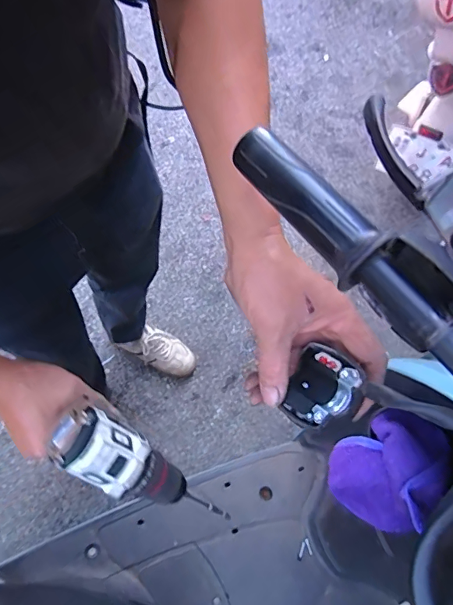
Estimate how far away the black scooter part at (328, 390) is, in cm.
34.0
